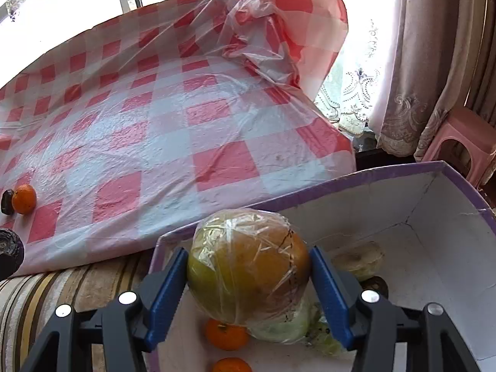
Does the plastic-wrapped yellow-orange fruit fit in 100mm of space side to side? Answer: Yes.
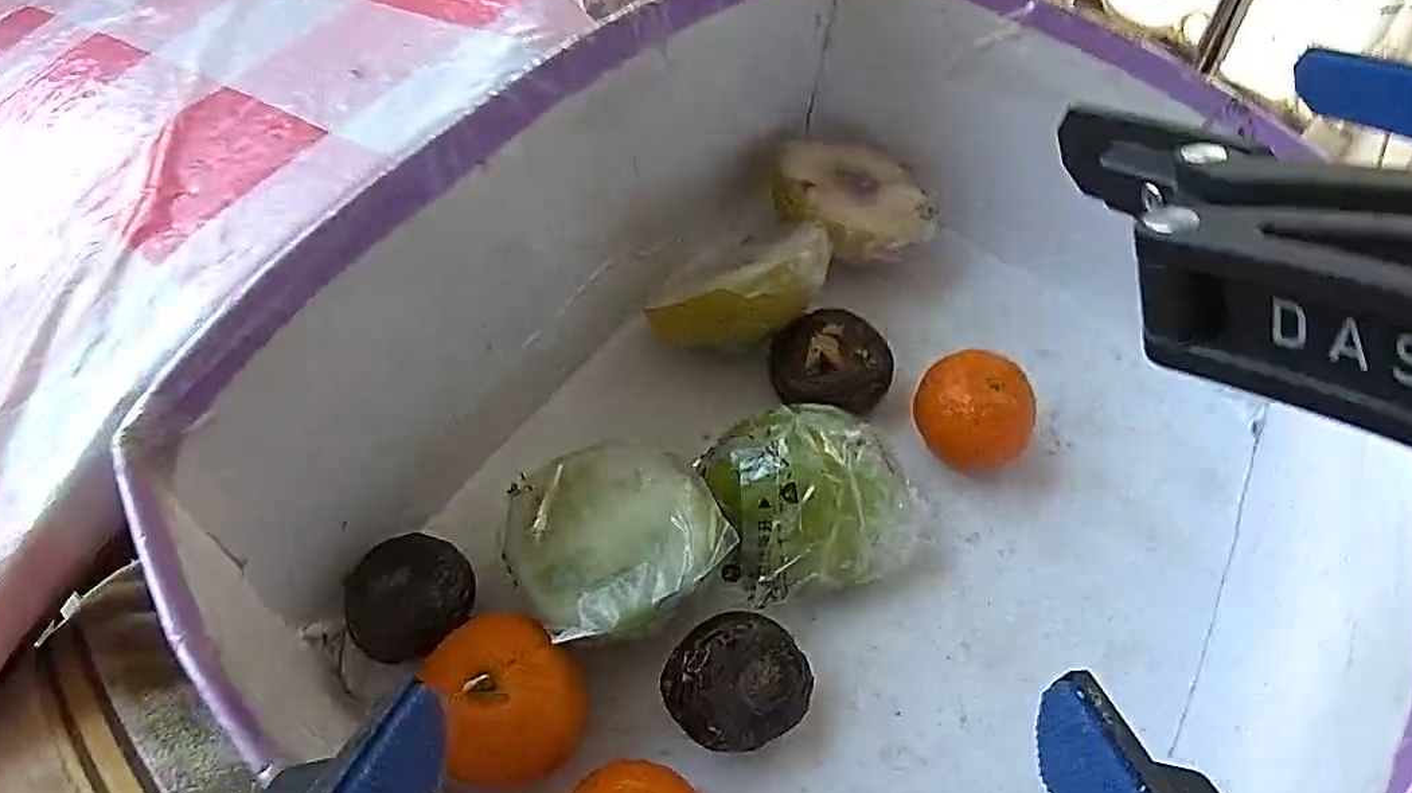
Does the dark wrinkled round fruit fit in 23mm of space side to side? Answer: No.
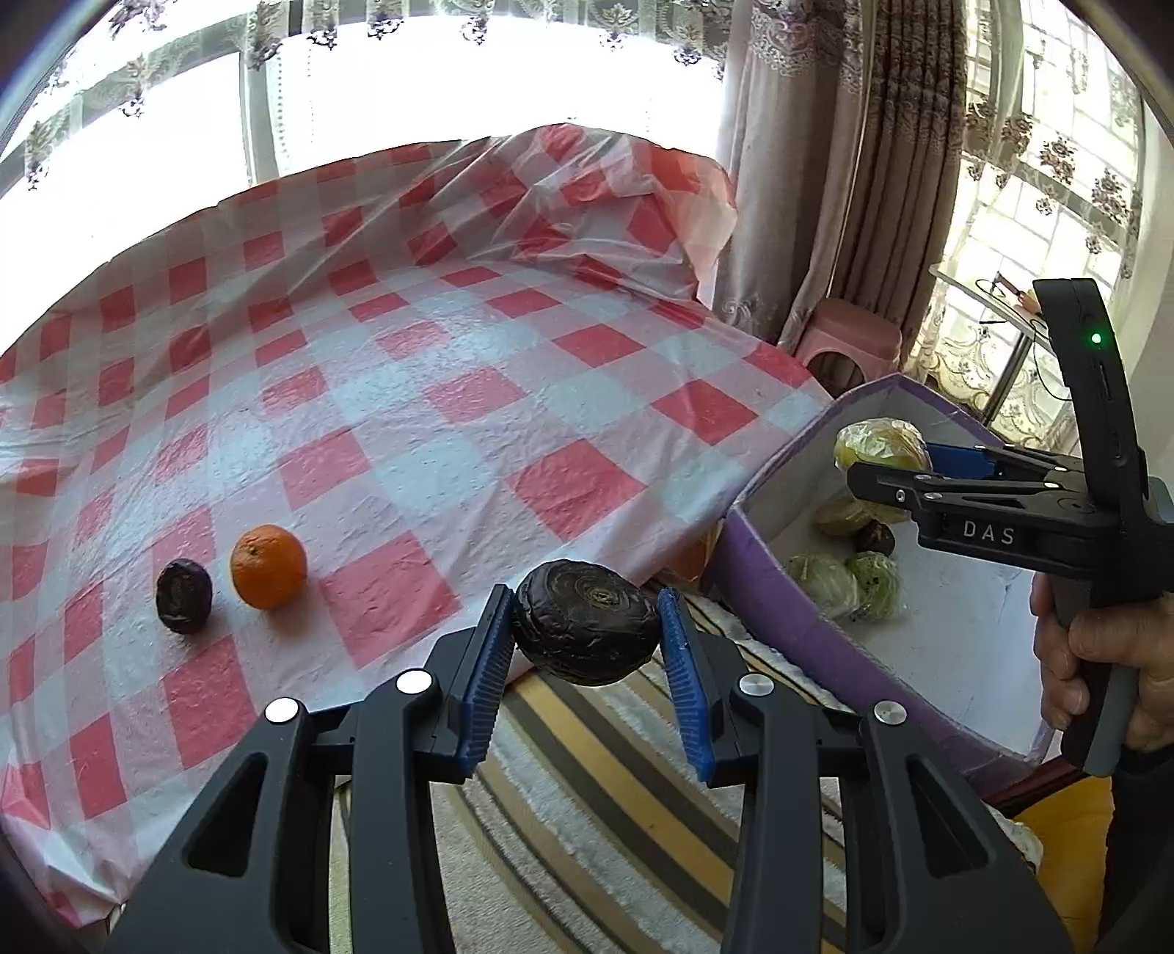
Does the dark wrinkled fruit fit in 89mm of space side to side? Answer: Yes.
